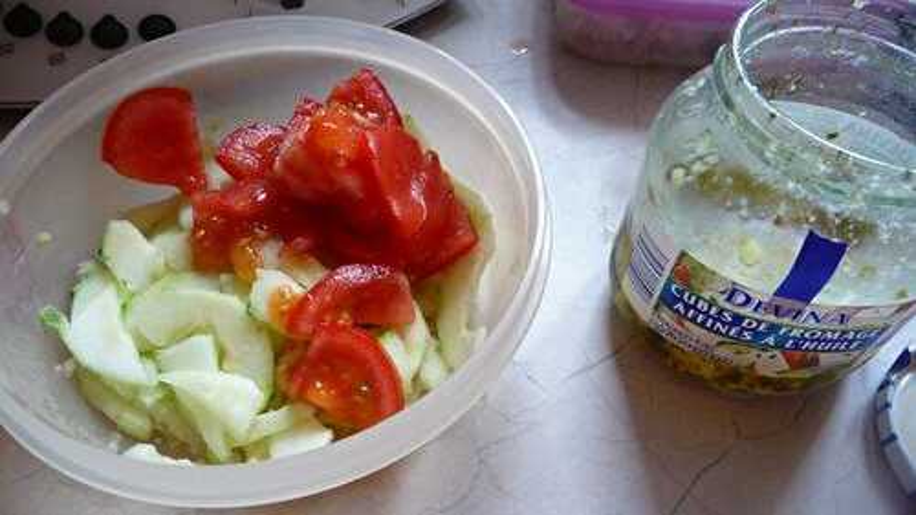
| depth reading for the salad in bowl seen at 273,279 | 0.459 m |
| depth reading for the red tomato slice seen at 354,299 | 0.461 m |
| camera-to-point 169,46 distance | 0.506 m |
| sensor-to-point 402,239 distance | 0.464 m |
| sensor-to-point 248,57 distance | 0.517 m |
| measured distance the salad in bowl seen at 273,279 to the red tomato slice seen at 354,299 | 0.026 m |
